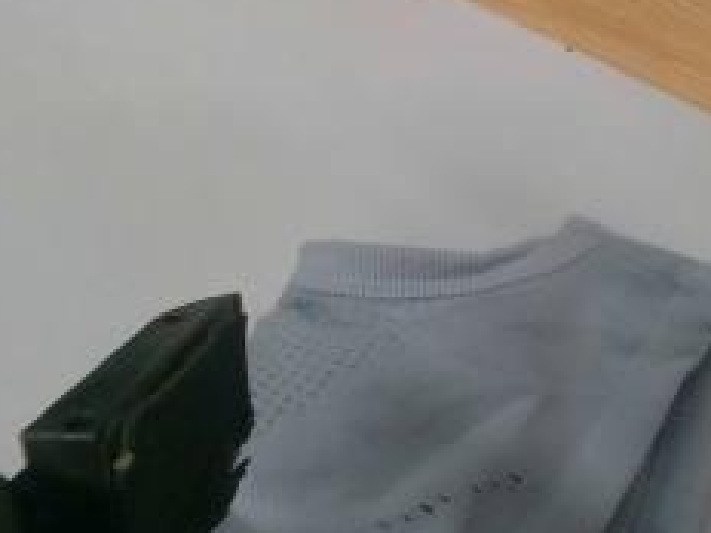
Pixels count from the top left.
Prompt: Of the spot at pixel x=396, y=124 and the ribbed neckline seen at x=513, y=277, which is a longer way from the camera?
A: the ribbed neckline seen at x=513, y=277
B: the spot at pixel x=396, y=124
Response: B

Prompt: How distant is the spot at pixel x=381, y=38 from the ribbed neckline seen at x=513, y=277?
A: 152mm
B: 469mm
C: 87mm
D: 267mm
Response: A

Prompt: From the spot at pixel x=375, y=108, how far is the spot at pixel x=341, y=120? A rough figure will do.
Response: 14mm

